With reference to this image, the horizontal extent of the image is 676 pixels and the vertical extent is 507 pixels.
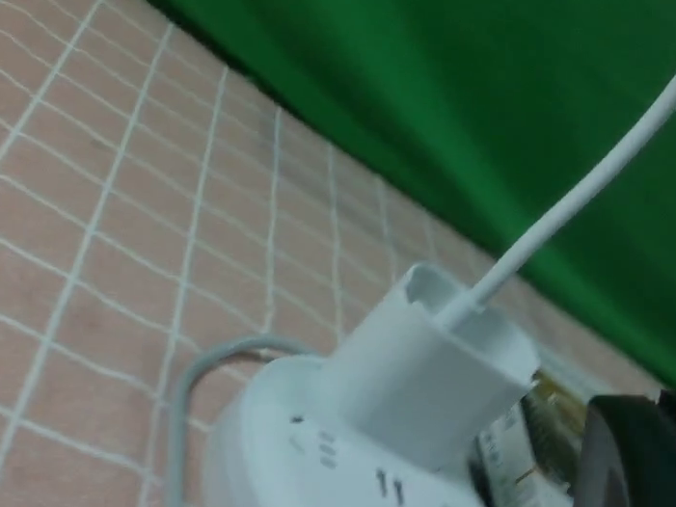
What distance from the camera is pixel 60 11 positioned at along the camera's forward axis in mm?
536

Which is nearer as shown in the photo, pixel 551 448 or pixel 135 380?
pixel 135 380

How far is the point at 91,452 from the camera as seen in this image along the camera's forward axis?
0.296 meters

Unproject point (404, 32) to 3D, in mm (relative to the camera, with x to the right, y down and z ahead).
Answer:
(49, -164, 643)

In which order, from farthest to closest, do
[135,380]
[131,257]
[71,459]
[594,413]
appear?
[131,257] → [135,380] → [71,459] → [594,413]

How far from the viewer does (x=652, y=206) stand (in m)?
0.726

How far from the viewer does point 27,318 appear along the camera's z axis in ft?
1.057

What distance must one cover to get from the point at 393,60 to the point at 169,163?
0.234 metres

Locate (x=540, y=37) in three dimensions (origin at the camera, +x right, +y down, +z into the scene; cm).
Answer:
(15.0, -16.1, 64.7)

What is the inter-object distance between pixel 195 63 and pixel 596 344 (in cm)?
40.7

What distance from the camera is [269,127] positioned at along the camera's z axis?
2.025ft

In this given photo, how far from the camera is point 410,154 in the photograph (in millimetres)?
678

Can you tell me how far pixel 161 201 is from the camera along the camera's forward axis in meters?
0.446

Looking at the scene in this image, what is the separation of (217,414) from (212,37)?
1.189ft

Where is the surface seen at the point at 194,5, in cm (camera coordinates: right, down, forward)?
(-10.4, -18.0, 62.5)

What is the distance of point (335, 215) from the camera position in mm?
579

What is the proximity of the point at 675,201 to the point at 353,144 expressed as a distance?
0.273 metres

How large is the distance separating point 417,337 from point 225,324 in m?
0.108

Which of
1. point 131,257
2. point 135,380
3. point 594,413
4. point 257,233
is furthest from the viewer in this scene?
point 257,233

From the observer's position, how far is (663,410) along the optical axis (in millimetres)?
110

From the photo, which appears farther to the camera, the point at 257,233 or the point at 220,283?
the point at 257,233

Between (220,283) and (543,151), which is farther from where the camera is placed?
(543,151)

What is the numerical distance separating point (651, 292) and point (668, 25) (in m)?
0.237
